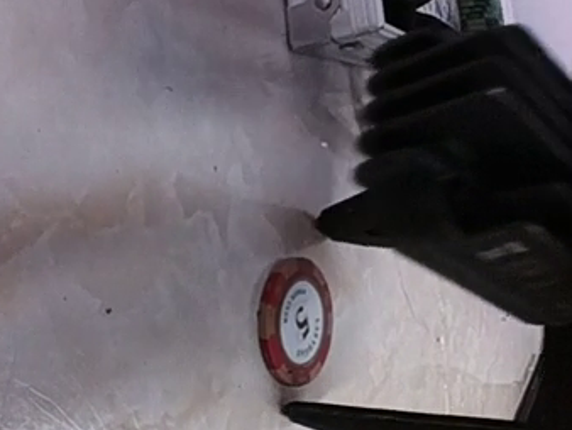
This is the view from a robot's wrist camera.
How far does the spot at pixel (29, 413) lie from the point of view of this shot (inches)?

4 inches

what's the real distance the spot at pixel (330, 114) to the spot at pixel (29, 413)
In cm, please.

15 centimeters

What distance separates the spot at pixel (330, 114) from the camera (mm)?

214 millimeters

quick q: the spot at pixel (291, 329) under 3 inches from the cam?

nope

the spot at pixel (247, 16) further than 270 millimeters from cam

nope

